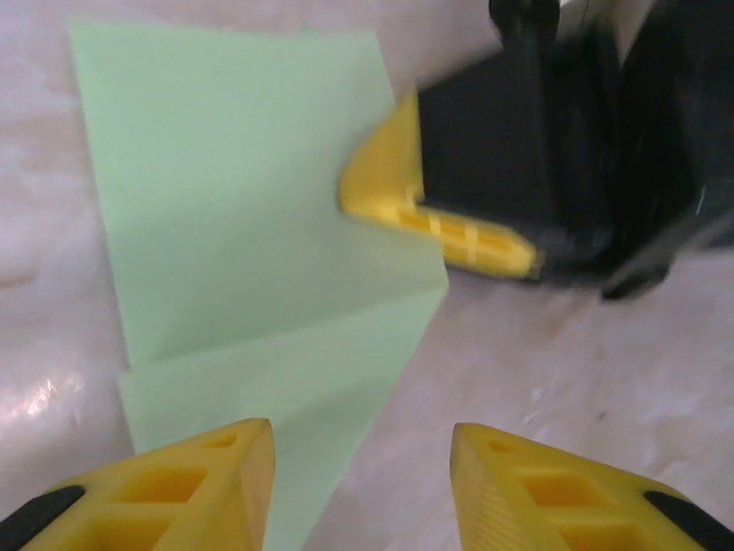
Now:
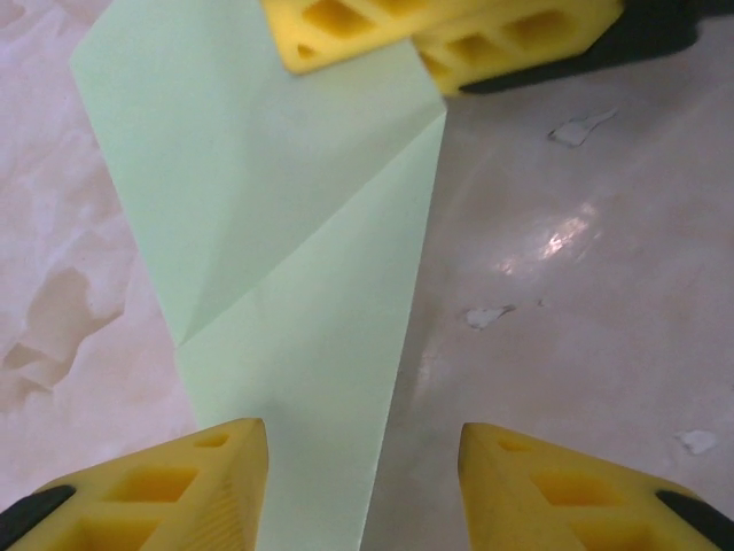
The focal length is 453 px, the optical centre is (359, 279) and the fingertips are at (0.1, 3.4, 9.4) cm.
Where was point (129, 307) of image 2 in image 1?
[45, 278]
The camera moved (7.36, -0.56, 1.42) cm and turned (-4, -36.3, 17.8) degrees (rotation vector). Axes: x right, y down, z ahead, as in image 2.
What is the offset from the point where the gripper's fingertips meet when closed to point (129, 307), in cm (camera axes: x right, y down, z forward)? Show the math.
Match in image 1: (45, 278)
Lens distortion: small
Corrected for the turn = (45, 278) rotated by (4, 36.3, -17.8) degrees = (375, 287)
Parallax in x = 375 − 129 = 246 px
Pixels from centre = 375 − 359 = 16 px
Depth = (focal length × move right − pixels from centre × move ahead) ÷ parallax = (453 × 7.36 − 16 × 1.42) ÷ 246 = (3334.08 − 22.72) ÷ 246 = 3311.36 ÷ 246 = 13.5 cm
Right of the camera = (x − centre x) × depth ÷ focal length = (129 − 359) × 13.5 ÷ 453 = -6.9 cm
Down from the camera = (y − centre y) × depth ÷ focal length = (307 − 279) × 13.5 ÷ 453 = 0.8 cm
From the fingertips = (right, down, depth) − fingertips = (-6.9, 0.8, 13.5) − (0.1, 3.4, 9.4) = (-7.0, -2.6, 4.1) cm
Between the fingers? no
